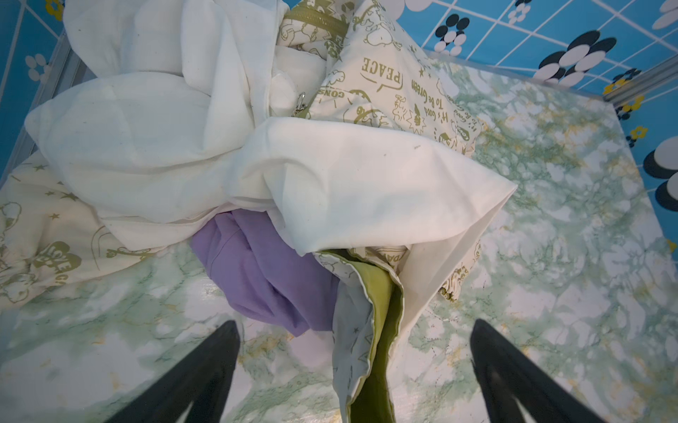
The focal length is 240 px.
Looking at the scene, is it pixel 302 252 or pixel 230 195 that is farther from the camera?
pixel 230 195

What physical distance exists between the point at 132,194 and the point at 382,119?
0.800 ft

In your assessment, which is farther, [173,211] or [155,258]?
[155,258]

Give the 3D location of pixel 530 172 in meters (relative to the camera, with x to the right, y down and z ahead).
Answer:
(0.367, -0.050, 0.486)

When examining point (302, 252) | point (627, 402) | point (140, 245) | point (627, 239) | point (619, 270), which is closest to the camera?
point (302, 252)

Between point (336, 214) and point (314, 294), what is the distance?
4.07 inches

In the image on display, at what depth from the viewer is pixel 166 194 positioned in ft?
0.704

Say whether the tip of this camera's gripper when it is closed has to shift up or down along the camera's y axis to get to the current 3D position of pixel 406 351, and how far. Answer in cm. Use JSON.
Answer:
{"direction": "down", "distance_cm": 14.1}

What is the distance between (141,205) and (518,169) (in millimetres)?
593

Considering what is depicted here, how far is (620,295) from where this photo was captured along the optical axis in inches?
18.24

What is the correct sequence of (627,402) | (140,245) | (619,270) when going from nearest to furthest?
(140,245) < (627,402) < (619,270)

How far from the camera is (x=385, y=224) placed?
18.9cm

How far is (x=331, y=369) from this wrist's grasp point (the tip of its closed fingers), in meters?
0.239

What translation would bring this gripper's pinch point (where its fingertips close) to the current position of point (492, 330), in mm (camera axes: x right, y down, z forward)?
(52, -6, -8)

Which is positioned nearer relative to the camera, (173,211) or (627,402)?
(173,211)

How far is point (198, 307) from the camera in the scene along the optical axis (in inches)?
10.49

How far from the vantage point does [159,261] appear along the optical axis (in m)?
0.267

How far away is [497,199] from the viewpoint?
0.666ft

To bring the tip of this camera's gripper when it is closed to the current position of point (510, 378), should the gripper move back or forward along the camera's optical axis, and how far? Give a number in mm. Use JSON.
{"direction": "back", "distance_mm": 23}

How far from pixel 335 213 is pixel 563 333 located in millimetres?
467

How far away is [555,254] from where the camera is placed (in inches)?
17.41

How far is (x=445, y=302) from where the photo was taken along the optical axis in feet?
1.160

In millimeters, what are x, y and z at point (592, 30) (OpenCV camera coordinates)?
(516, -335, 503)

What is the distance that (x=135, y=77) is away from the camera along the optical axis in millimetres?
232

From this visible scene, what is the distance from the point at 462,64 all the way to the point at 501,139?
0.177 meters

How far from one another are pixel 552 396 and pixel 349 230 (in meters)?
0.135

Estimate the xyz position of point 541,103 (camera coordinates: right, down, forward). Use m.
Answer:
(0.456, -0.213, 0.567)
